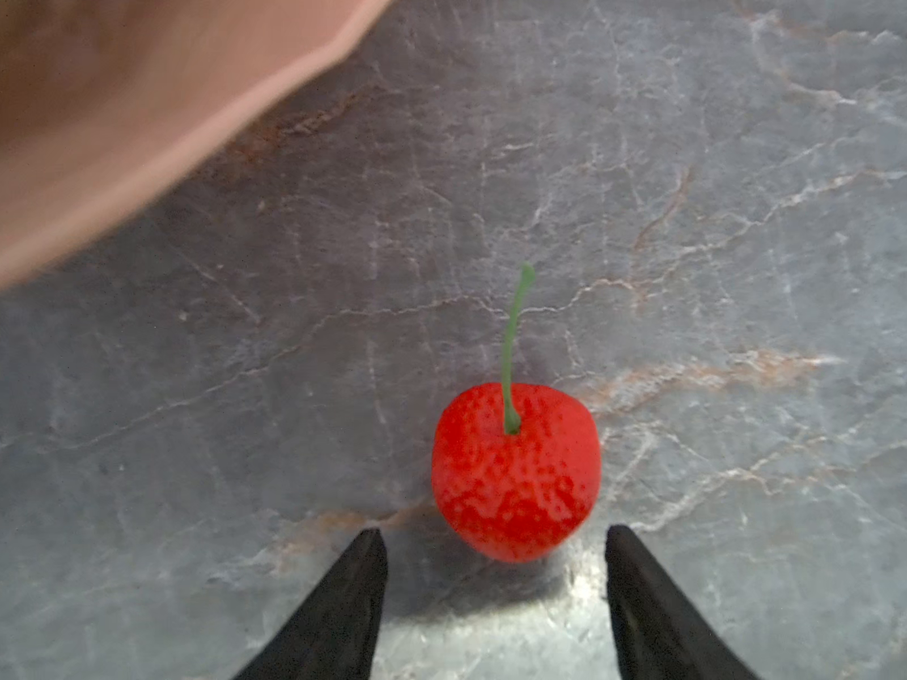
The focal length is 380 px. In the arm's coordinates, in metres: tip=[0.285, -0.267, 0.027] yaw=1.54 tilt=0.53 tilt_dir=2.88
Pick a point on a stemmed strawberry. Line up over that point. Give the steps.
Stemmed strawberry: at (516, 471)
Spot straight below the gripper: (481, 555)
Gap right in the picture ≈ 0.007 m
Gap up in the picture ≈ 0.022 m
Picture right, in the arm's axes = (cos(yaw), sin(yaw)) = (cos(1.54), sin(1.54)) = (0.031, 1.000)
Picture up, in the arm's axes = (-sin(yaw), cos(yaw)) = (-1.000, 0.031)
Move = gap right × picture right + gap up × picture up = 0.007 × (0.031, 1.000) + 0.022 × (-1.000, 0.031) = (-0.022, 0.008) m
New position = tip + move = (0.285, -0.267) + (-0.022, 0.008) = (0.263, -0.259) m
Distance to move = √((-0.022)² + 0.008²) = 0.023 m
Lined up to begin with (within 0.02 m)? 0.023 ≥ 0.02, so no
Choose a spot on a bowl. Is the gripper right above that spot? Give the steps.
Bowl: at (113, 118)
Spot straight below the gripper: (481, 555)
Gap right in the picture ≈ -0.096 m
Gap up in the picture ≈ 0.106 m
Picture right, in the arm's axes = (cos(yaw), sin(yaw)) = (cos(1.54), sin(1.54)) = (0.031, 1.000)
Picture up, in the arm's axes = (-sin(yaw), cos(yaw)) = (-1.000, 0.031)
Move = gap right × picture right + gap up × picture up = -0.096 × (0.031, 1.000) + 0.106 × (-1.000, 0.031) = (-0.109, -0.093) m
New position = tip + move = (0.285, -0.267) + (-0.109, -0.093) = (0.176, -0.360) m
Distance to move = √((-0.109)² + (-0.093)²) = 0.143 m
Lined up (within 0.02 m)? 0.143 ≥ 0.02, so no
